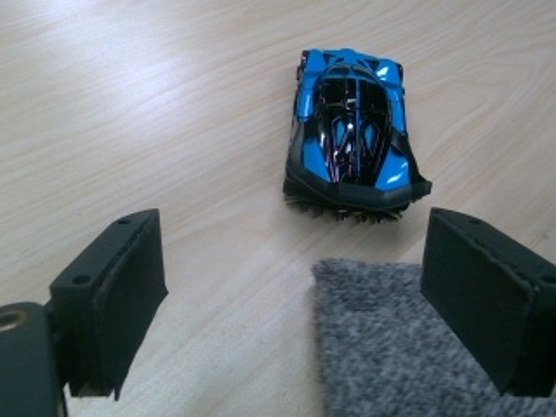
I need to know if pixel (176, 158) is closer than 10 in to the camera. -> yes
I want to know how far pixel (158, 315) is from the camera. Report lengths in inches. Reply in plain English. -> The distance from the camera to pixel (158, 315) is 6.4 in.
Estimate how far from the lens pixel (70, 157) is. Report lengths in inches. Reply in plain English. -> In this image, the depth of pixel (70, 157) is roughly 8.2 in.
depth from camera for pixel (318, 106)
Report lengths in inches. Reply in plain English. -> The distance between the lens and pixel (318, 106) is 8.3 in.
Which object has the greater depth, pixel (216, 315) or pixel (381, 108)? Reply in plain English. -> Depth comparison of pixel (216, 315) and pixel (381, 108): the farther is pixel (381, 108).
